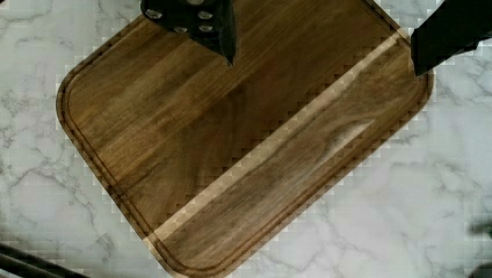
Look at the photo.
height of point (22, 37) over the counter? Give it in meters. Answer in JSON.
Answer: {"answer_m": 0.00}
